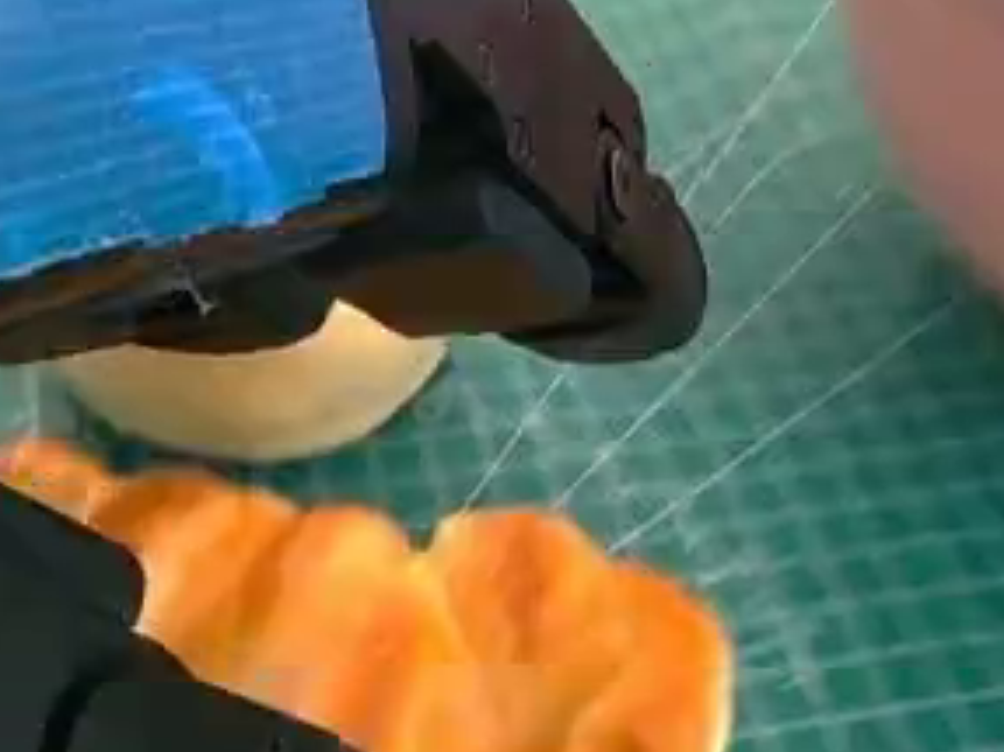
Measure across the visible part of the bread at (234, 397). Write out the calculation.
Real size ~ 6.0 cm
Edges: (107, 422), (443, 358)
Size in the image = sqrt((443 - 107)**2 + (422 - 358)**2) = 342 px
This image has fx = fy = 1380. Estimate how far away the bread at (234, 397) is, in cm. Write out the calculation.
Depth = focal length * real size / size in the image = 1380 * 6.0 / 342 = 24.2 cm
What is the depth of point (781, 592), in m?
0.216
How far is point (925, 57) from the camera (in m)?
0.199
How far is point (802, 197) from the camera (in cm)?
27.7
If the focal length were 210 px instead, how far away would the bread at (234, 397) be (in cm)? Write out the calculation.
Depth = focal length * real size / size in the image = 210 * 6.0 / 342 = 3.7 cm
